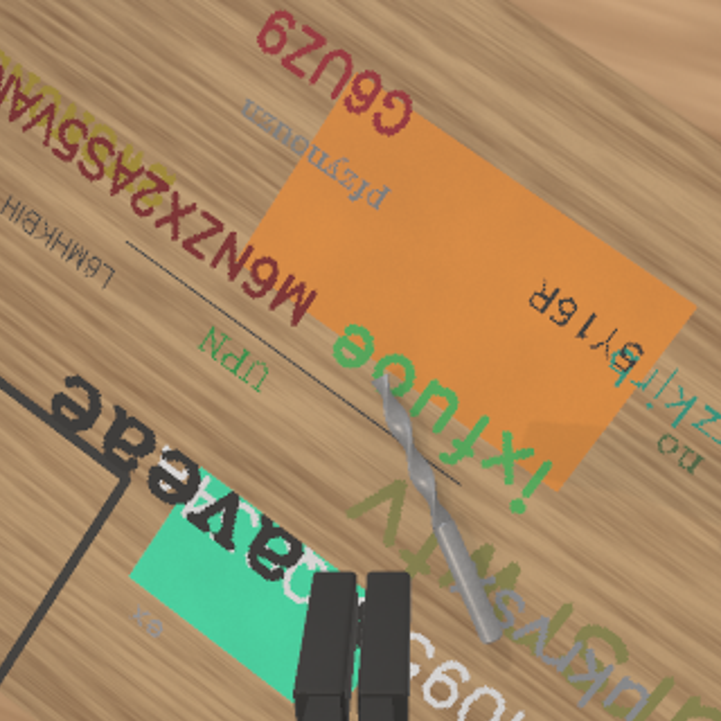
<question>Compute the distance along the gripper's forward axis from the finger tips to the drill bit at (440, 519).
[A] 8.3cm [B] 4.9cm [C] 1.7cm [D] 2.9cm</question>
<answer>[B]</answer>
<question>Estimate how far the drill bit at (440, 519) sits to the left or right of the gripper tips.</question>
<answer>1.6cm to the right</answer>
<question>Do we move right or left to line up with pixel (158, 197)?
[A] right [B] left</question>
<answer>[B]</answer>
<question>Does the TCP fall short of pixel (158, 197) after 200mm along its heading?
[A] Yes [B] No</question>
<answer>[B]</answer>
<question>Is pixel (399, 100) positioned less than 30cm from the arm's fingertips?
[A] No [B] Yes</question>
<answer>[B]</answer>
